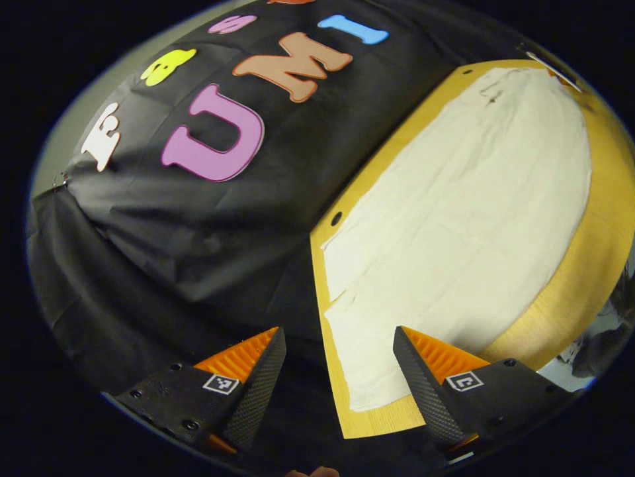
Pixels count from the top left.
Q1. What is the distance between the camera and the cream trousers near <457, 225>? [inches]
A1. 8.9 in

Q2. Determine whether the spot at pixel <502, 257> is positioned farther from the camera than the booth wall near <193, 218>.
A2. Nope

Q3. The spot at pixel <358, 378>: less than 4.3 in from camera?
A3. Nope

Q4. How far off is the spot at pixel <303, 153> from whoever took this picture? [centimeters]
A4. 57.3 cm

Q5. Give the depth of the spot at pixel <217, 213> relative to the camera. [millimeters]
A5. 592 mm

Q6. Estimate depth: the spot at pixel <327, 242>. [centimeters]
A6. 56.8 cm

